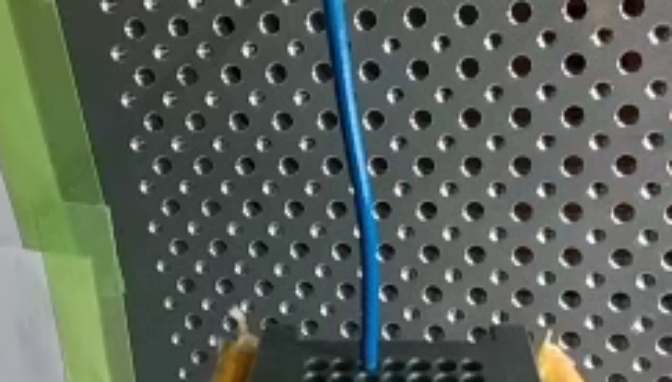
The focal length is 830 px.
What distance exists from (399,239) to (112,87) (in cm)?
14.2

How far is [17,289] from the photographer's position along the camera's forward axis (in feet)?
1.42

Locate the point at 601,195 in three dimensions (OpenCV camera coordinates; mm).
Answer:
(107, 2, 331)

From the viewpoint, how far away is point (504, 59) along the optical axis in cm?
32.3

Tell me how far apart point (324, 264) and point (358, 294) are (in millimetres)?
21

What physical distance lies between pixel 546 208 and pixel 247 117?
0.438 feet

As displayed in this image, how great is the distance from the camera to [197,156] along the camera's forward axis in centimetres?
37.5

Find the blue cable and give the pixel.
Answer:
(349,117)

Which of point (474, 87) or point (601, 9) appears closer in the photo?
point (601, 9)

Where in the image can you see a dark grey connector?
[394, 380]

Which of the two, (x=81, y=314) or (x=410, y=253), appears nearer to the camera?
(x=410, y=253)

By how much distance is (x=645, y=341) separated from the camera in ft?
1.14

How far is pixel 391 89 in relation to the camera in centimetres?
34.0

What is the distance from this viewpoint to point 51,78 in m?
0.38

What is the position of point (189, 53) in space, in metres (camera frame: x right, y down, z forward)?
(-0.061, -0.057, 0.359)

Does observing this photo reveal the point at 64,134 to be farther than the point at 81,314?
No

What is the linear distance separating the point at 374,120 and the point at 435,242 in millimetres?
58

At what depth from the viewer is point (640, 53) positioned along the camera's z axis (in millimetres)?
308

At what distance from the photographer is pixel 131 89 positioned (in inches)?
14.66
